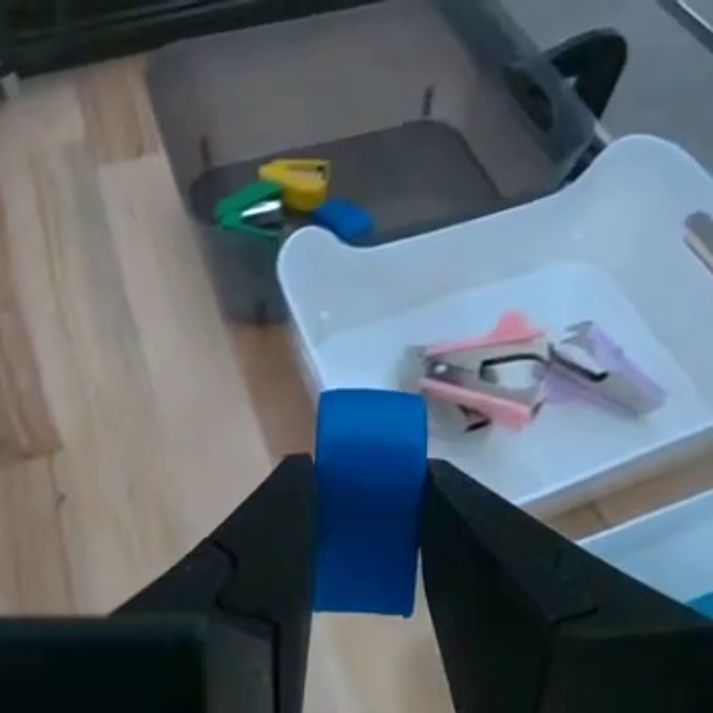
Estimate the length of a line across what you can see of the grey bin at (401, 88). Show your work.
Actual size ≈ 21.0 cm
Opposite edges: (186, 198), (549, 65)
Apparent size = √((549 − 186)² + (198 − 65)²) = 387 px
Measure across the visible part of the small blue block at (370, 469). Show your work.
Actual size ≈ 3.7 cm
Opposite edges: (370, 391), (370, 611)
Apparent size = 611 − 391 = 220 px
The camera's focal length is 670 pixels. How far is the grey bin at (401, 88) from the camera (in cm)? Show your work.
Depth = focal length × actual size ÷ apparent size = 670 × 21.0 ÷ 387 = 36.4 cm
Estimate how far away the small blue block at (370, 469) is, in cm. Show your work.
Depth = focal length × actual size ÷ apparent size = 670 × 3.7 ÷ 220 = 11.3 cm
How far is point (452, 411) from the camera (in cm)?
29.3
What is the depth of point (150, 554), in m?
0.288
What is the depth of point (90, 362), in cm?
33.7
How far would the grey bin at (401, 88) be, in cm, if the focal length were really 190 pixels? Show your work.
Depth = focal length × actual size ÷ apparent size = 190 × 21.0 ÷ 387 = 10.3 cm
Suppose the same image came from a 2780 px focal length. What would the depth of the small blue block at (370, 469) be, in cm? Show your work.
Depth = focal length × actual size ÷ apparent size = 2780 × 3.7 ÷ 220 = 46.8 cm
